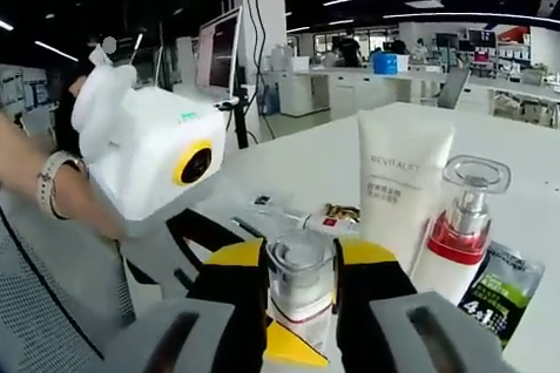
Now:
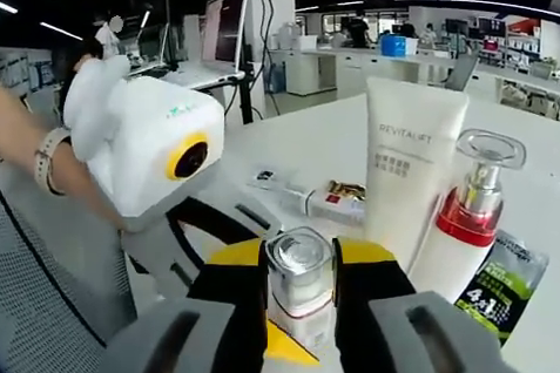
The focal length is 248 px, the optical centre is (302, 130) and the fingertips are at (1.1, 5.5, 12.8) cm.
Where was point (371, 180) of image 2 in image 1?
[365, 207]
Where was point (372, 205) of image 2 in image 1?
[366, 230]
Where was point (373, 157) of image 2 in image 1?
[366, 186]
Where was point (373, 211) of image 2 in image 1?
[368, 235]
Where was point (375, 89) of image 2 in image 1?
[366, 120]
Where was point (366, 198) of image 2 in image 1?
[361, 223]
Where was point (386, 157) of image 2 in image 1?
[378, 186]
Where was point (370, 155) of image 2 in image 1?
[363, 183]
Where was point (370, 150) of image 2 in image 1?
[362, 178]
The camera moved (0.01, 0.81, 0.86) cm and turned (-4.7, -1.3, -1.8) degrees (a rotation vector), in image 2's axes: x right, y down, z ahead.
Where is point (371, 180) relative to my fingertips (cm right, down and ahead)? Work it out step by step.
In image 1: (365, 207)
Lens distortion: small
Corrected for the turn = (365, 207) rotated by (4.7, 1.3, 1.8) degrees = (367, 188)
Disparity in y = 188 − 180 = 8 px, too small to triangulate
Estimated depth ≈ 14.6 cm
Right of the camera ≈ 4.2 cm
Down from the camera ≈ 3.1 cm
From the fingertips = (right, down, depth) − fingertips = (4.2, 3.1, 14.6) − (1.1, 5.5, 12.8) = (3.1, -2.4, 1.8) cm
Between the fingers? no
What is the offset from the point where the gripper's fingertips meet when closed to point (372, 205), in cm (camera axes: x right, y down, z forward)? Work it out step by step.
In image 1: (366, 230)
Lens distortion: small
Corrected for the turn = (366, 230) rotated by (4.7, 1.3, 1.8) degrees = (367, 210)
Disparity in x = 367 − 372 = -5 px, too small to triangulate
Estimated depth ≈ 14.9 cm
Right of the camera ≈ 4.5 cm
Down from the camera ≈ 4.9 cm
From the fingertips = (right, down, depth) − fingertips = (4.5, 4.9, 14.9) − (1.1, 5.5, 12.8) = (3.4, -0.6, 2.1) cm
Between the fingers? no
